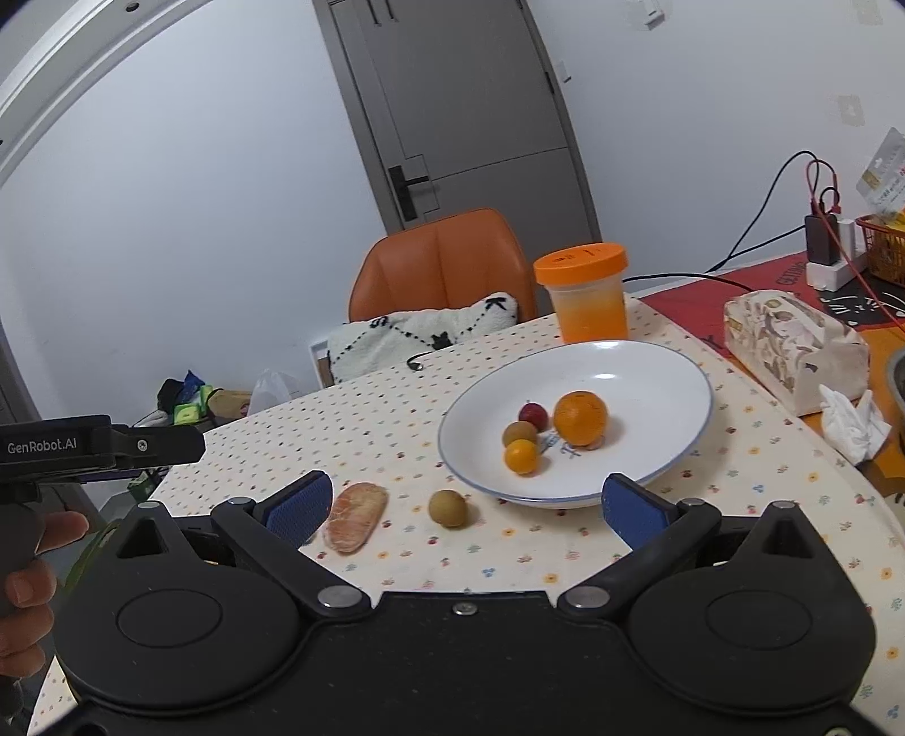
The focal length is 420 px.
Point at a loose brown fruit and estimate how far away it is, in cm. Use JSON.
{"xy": [448, 507], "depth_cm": 26.6}
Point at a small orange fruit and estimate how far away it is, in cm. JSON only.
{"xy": [521, 456], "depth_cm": 28.2}
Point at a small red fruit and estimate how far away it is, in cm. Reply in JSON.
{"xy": [533, 414], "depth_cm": 32.9}
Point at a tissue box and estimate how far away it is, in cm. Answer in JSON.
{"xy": [795, 349], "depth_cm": 23.1}
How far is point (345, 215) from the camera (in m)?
1.584
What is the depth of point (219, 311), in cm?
165.1
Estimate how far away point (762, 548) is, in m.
0.062
